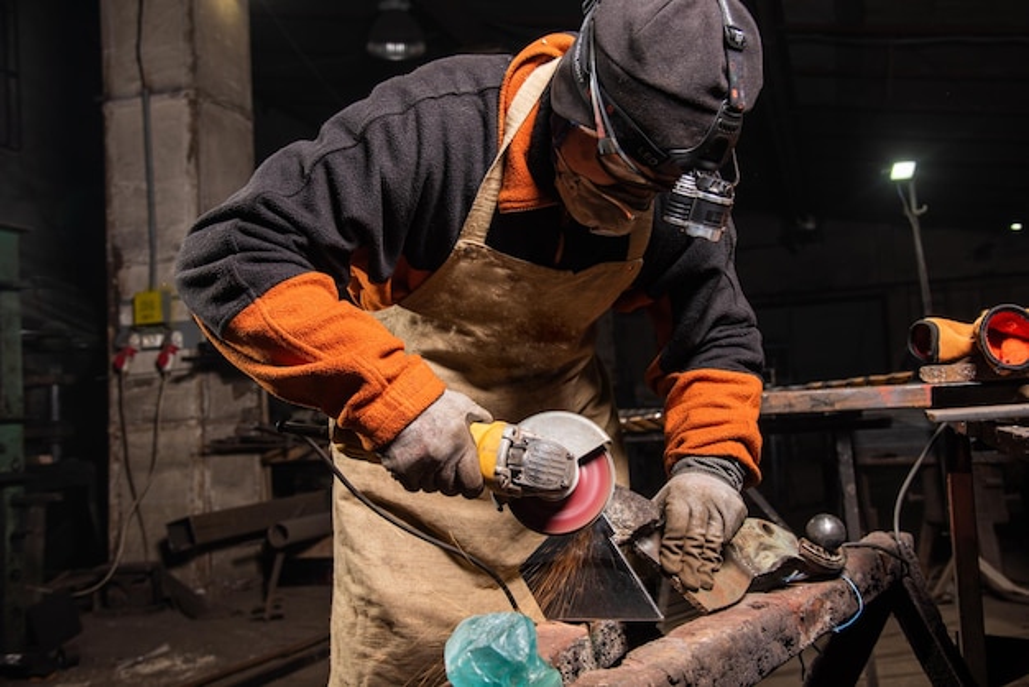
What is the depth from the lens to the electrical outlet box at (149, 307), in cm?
557.0
